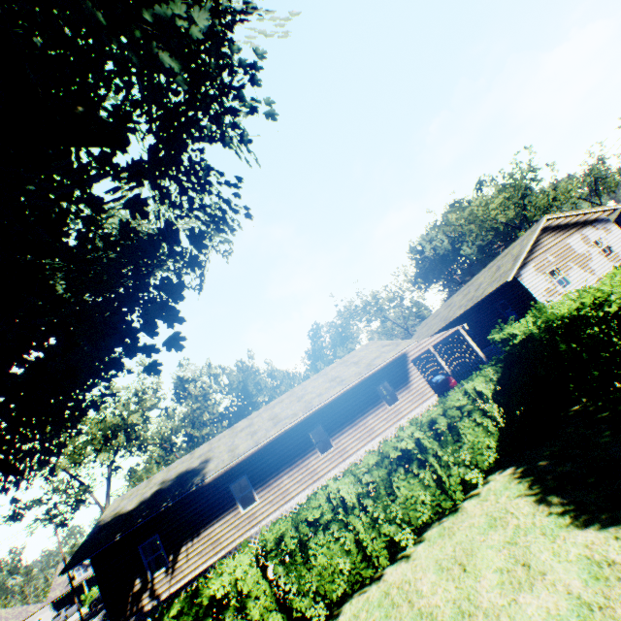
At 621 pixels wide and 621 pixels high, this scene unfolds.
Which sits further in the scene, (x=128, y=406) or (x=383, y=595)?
(x=128, y=406)

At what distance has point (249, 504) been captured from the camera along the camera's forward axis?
25.2m

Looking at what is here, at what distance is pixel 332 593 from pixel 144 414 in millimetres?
35160

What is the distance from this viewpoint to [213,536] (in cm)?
1600

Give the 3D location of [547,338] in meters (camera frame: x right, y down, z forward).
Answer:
(5.72, 0.67, 7.49)

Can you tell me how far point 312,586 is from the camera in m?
7.13

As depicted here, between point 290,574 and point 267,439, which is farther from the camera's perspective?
point 267,439

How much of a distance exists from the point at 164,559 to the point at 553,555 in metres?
24.7

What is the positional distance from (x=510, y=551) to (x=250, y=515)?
14.3 m

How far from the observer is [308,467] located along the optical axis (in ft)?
57.6

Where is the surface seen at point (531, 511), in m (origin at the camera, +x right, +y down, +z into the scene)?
(4.53, 4.13, 6.37)

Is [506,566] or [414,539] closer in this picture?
[506,566]

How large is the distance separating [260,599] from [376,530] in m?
3.35

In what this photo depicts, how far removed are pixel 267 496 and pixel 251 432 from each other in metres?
3.67

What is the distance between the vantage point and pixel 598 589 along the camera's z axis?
419 cm

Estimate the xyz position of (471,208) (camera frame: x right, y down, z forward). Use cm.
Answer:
(3426, -2184, 6625)

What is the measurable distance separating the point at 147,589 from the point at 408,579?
15.0m

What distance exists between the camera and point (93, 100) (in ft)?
27.1

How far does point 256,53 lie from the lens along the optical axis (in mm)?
6570

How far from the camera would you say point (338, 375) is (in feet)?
69.9

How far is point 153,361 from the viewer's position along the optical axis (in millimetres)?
9453

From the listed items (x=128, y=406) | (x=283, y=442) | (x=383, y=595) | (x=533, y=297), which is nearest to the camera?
(x=383, y=595)

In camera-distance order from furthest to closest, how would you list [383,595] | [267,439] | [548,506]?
[267,439] > [383,595] > [548,506]
